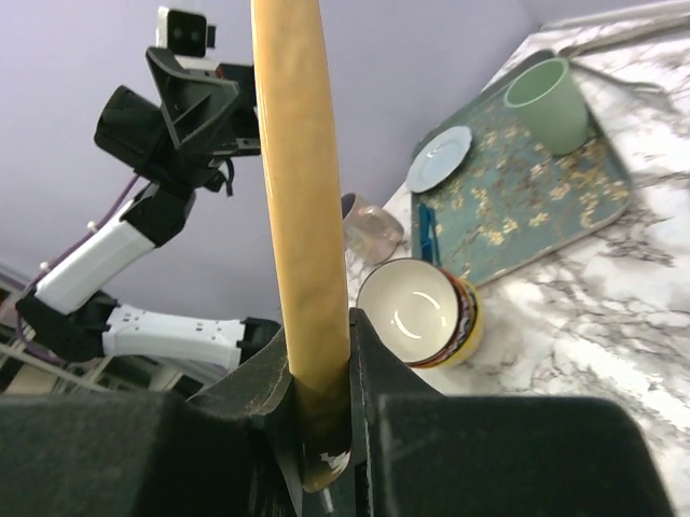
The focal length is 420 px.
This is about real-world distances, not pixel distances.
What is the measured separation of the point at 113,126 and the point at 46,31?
36.8 centimetres

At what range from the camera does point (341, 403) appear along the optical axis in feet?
0.322

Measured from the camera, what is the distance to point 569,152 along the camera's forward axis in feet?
1.824

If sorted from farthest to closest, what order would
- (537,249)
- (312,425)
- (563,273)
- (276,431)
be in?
(537,249) > (563,273) > (312,425) > (276,431)

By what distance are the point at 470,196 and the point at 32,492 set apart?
0.685m

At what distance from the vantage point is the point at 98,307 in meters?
0.598

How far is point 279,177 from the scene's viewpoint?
82 millimetres

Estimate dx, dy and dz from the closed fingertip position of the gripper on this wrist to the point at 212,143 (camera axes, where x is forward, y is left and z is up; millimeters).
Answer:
(231, 115, 125)

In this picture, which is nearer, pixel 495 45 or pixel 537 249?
pixel 537 249

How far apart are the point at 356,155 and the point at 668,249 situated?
59.6 centimetres

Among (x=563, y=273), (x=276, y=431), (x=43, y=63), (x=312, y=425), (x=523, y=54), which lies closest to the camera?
(x=276, y=431)

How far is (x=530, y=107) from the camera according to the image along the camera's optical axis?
0.510m

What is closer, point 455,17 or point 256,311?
point 455,17

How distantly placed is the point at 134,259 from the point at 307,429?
0.507m

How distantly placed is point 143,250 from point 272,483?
1.693ft

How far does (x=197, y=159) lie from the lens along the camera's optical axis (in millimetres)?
453

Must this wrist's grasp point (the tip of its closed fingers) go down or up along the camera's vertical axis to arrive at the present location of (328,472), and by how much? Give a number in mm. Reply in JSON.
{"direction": "down", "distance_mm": 33}

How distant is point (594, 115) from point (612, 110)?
0.026 metres

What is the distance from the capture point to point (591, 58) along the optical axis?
25.21 inches

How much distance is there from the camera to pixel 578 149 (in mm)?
551

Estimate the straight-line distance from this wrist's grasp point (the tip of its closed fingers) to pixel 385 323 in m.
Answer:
0.319

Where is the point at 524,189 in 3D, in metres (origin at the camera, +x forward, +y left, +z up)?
(0.585, -0.245, 0.100)

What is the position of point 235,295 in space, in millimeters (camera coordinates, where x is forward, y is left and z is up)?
(947, 251, -78)

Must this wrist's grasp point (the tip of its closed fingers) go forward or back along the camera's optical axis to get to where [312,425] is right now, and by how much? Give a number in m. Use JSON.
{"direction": "back", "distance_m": 0.051}

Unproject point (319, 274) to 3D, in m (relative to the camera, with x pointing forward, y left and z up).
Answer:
(0.088, 0.006, -0.003)

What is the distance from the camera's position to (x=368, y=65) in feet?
2.661

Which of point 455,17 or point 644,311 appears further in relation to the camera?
point 455,17
